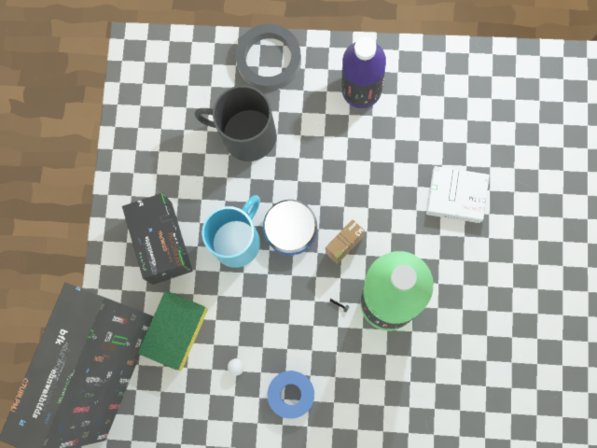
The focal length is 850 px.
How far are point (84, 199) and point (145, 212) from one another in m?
0.995

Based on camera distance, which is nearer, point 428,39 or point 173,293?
point 173,293

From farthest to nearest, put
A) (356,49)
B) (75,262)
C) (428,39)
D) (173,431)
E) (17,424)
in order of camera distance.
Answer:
1. (75,262)
2. (428,39)
3. (173,431)
4. (356,49)
5. (17,424)

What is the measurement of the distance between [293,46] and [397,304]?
20.64 inches

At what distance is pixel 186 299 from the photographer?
1305 millimetres

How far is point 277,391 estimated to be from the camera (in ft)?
4.225

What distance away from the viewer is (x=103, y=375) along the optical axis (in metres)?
1.159

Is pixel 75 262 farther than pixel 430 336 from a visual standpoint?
Yes

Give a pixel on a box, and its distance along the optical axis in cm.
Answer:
[76,372], 104.1 cm

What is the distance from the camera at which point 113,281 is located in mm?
1350

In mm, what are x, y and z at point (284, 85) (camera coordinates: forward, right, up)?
(1392, -24, 227)

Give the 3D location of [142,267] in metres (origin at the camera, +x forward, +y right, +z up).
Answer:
(1.277, -0.235, -0.065)

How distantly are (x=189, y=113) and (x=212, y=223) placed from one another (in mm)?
214

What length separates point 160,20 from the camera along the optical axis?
231.6 centimetres

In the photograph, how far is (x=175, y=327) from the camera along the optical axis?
1.297 m

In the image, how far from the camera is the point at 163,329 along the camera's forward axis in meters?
1.297

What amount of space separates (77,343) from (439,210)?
0.590 meters

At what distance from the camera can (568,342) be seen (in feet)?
4.269

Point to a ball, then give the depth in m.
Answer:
[235, 367], 1.291 m
